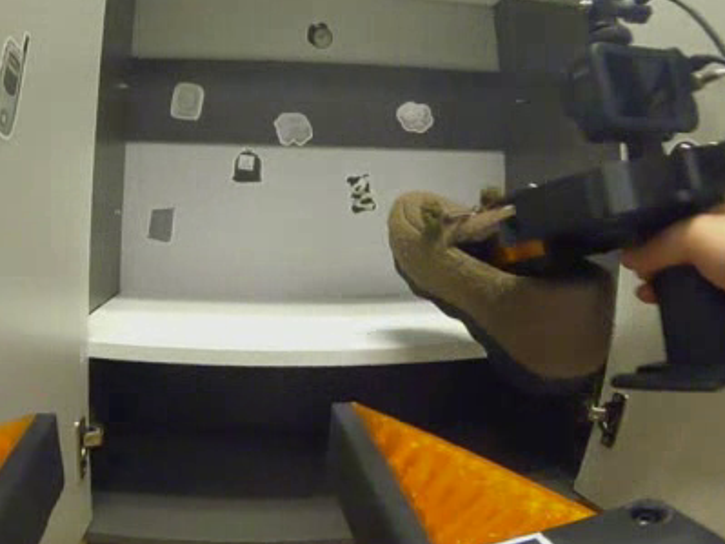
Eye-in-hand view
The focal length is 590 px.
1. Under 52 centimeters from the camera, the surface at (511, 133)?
No
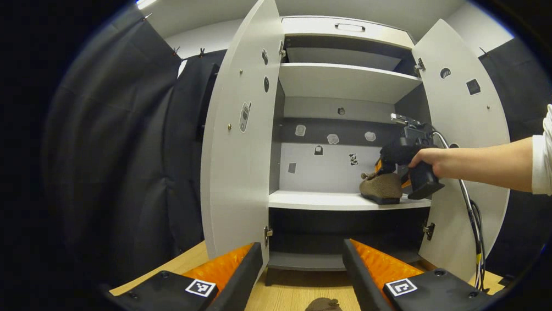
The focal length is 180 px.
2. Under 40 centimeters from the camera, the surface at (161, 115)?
No
